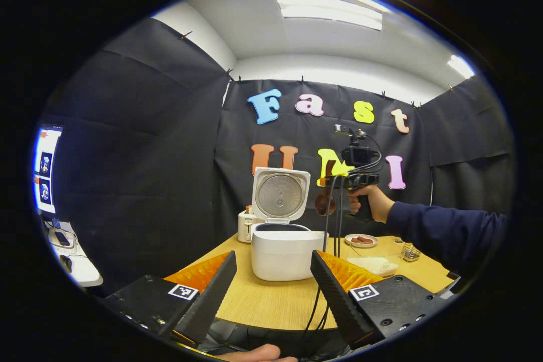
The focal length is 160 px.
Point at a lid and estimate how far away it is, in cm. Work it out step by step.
Pixel: (279, 189)
Opposite edges: (252, 193), (307, 197)
Size in the image = √((307 − 252)² + (197 − 193)²) = 55 px
True size ≈ 23.1 cm
Distance from the camera = focal length × true size ÷ size in the image = 160 × 23.1 ÷ 55 = 67.2 cm
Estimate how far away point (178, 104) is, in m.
0.667
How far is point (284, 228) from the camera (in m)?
0.649
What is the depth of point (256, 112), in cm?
110.1
